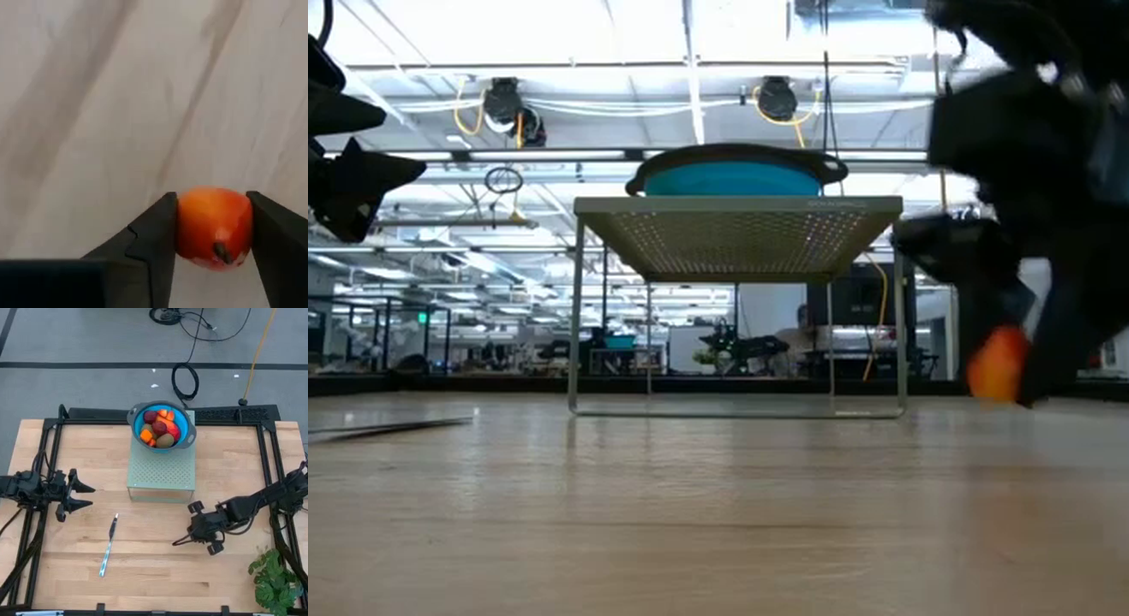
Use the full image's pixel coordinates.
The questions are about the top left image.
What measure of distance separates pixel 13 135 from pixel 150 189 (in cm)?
6.5

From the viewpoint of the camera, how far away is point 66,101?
0.131 m

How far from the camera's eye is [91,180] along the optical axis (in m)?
0.126

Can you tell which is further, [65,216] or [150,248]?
[65,216]

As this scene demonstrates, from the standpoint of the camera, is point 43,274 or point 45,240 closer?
point 43,274

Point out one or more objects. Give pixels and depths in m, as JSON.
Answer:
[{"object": "small orange fruit", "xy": [215, 227], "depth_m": 0.082}]

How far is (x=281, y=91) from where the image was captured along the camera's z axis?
13.2 cm

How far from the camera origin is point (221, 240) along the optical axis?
0.080m

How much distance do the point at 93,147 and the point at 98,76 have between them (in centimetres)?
3.3

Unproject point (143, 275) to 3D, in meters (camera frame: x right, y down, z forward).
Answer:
(-0.002, 0.024, 0.054)

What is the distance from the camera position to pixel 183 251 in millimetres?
89

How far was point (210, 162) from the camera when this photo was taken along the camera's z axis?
0.128 metres

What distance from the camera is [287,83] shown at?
133 millimetres

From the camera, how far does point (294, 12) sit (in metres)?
0.138

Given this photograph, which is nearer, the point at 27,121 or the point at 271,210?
the point at 271,210

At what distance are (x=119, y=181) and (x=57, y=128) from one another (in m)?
0.036

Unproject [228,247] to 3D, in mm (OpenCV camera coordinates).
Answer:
(22, 28, 80)

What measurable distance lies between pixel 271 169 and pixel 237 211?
2.06 inches
